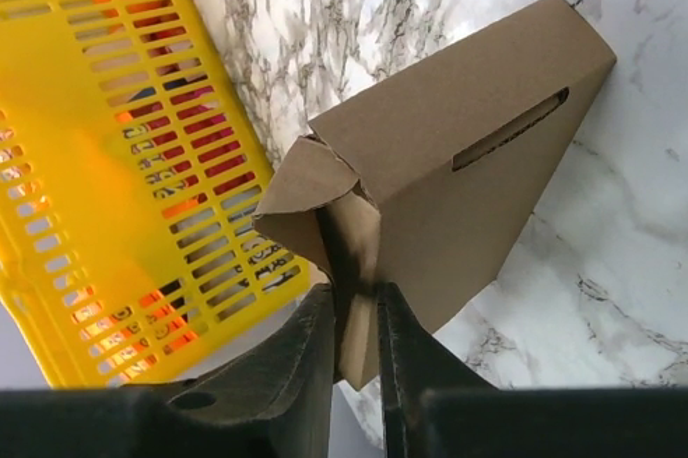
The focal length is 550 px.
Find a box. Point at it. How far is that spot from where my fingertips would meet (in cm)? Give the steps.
Where the fingertips would meet: at (358, 297), depth ≈ 14.9 cm
Box: at (413, 186), depth ≈ 11.4 cm
Ahead = object depth − fingertip depth = 11.4 − 14.9 = -3.5 cm
Right of the fingertips ≈ 1.3 cm
Down from the fingertips ≈ -2.8 cm
Distance = √(ahead² + right² + down²) = √((-3.5)² + 1.3² + (-2.8)²) = 4.7 cm
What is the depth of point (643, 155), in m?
0.150
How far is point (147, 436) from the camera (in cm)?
3.7
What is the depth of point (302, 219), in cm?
12.7
